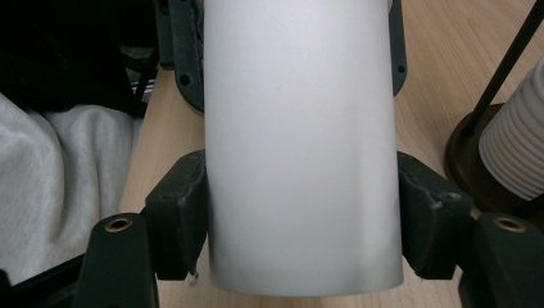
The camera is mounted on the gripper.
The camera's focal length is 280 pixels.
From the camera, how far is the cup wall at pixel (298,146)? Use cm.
6.8 centimeters
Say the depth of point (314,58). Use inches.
2.7 inches
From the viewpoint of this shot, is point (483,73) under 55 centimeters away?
Yes
